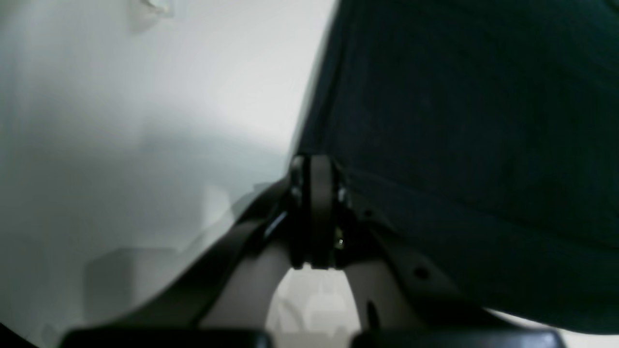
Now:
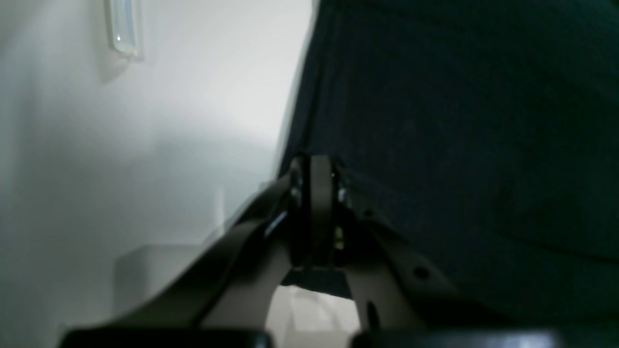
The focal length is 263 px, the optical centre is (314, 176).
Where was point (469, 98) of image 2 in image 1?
[480, 80]
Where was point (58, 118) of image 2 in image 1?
[85, 65]
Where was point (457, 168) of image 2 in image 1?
[466, 143]
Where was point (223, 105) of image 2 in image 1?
[250, 65]
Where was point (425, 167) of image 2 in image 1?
[437, 140]
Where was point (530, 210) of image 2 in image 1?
[530, 186]
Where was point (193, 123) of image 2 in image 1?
[220, 80]
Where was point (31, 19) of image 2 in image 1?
out of view
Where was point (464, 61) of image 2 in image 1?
[476, 45]
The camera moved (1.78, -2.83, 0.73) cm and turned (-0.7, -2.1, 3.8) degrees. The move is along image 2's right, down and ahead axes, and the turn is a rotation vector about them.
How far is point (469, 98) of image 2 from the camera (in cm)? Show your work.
In image 1: (480, 80)
Lens distortion: small
With the camera's turn undone = (480, 80) rotated by (0.7, 2.1, -3.8) degrees = (488, 63)
Parallax in y = 63 - 98 = -35 px
Pixels from centre = 63 - 176 = -113 px
Depth = (focal length · move down - pixels from centre · move ahead) / parallax = (263 · (-2.83) - (-113) · 0.73) / (-35) = (-744.29 - (-82.49)) / (-35) = -661.8 / (-35) = 18.9 cm
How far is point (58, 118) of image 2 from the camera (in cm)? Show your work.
In image 1: (85, 65)
Lens distortion: small
With the camera's turn undone = (85, 65) rotated by (0.7, 2.1, -3.8) degrees = (94, 79)
Parallax in y = 79 - 118 = -39 px
Pixels from centre = 79 - 176 = -97 px
Depth = (focal length · move down - pixels from centre · move ahead) / parallax = (263 · (-2.83) - (-97) · 0.73) / (-39) = (-744.29 - (-70.81)) / (-39) = -673.48 / (-39) = 17.3 cm
